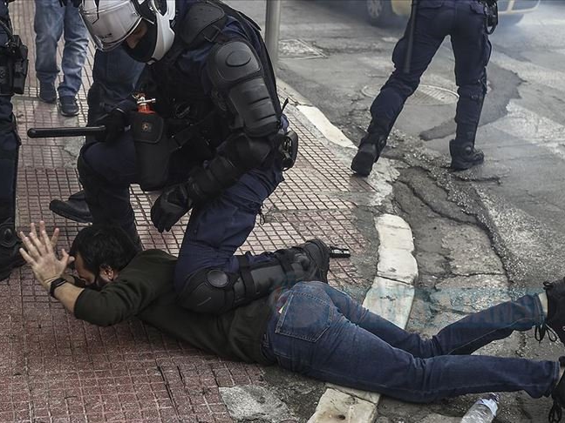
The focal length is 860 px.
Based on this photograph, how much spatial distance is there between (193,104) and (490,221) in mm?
2507

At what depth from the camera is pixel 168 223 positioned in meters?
3.65

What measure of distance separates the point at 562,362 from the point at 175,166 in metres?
1.87

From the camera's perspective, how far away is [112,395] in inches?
129

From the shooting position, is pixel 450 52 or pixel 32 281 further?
pixel 450 52

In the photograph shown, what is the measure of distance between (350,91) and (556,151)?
87.9 inches

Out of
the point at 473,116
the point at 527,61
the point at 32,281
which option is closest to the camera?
the point at 32,281

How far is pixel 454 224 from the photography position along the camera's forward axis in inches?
215

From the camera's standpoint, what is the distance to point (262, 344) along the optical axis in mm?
3433

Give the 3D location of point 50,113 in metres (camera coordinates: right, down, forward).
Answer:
(-1.84, -0.78, 6.71)

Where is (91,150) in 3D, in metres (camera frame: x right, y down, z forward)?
(-0.91, -0.29, 4.07)

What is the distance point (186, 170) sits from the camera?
4.00 meters

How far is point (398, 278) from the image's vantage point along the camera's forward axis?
4.56 meters

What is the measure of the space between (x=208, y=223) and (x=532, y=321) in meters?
1.39

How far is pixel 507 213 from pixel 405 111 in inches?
92.8

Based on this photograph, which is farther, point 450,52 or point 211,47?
point 450,52

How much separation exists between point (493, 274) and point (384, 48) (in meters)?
6.02

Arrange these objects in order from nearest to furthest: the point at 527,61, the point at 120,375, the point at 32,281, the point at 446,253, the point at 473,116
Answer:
the point at 120,375 < the point at 32,281 < the point at 446,253 < the point at 473,116 < the point at 527,61

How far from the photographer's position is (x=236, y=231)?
12.1ft

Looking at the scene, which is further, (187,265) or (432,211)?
(432,211)

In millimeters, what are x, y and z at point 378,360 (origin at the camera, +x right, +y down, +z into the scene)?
(374, 581, 3353)

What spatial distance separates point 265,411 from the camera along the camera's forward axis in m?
3.32

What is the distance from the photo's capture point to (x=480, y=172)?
20.8ft
